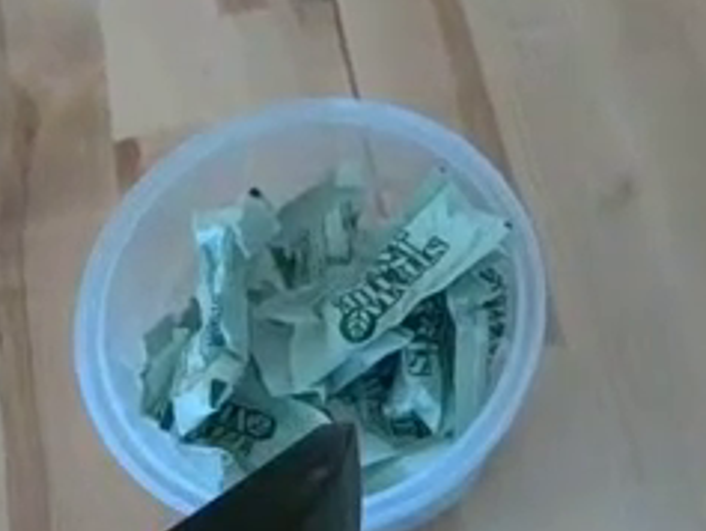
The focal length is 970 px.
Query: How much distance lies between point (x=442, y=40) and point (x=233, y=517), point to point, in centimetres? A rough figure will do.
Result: 29
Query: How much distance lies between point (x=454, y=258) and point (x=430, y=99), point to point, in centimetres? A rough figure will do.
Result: 13
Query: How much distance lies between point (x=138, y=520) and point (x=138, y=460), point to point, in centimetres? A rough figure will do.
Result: 9
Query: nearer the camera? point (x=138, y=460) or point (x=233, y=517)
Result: point (x=233, y=517)
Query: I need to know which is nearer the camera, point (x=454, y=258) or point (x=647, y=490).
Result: point (x=454, y=258)
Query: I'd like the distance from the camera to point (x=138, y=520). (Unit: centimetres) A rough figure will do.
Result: 29
